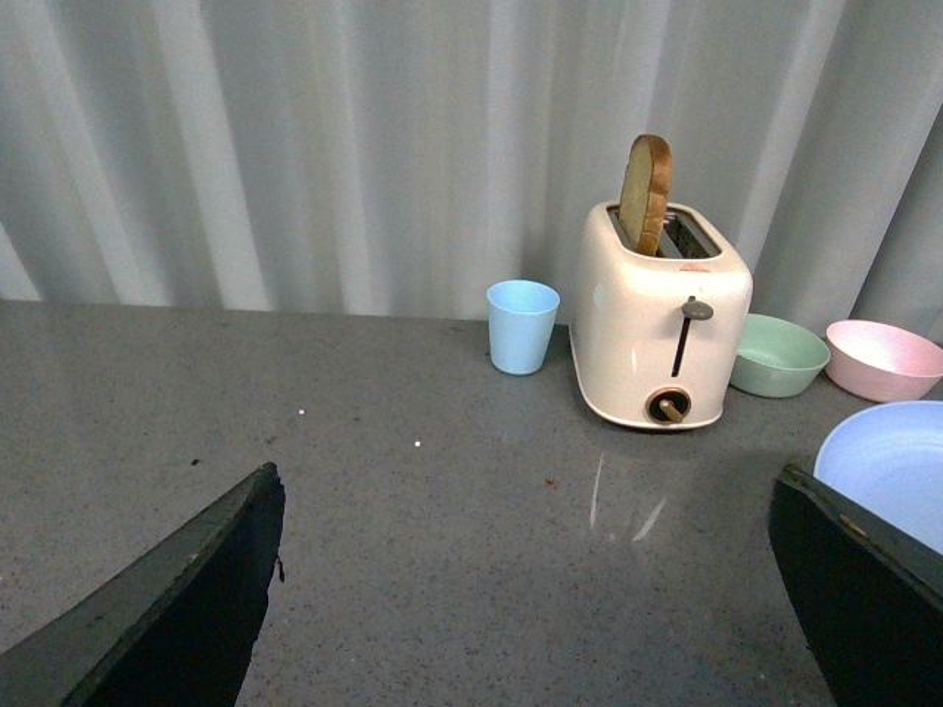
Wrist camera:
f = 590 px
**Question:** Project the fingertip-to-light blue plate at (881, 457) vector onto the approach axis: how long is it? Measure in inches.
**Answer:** 10.3 inches.

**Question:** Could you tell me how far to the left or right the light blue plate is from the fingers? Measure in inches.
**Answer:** Right 11.7 inches.

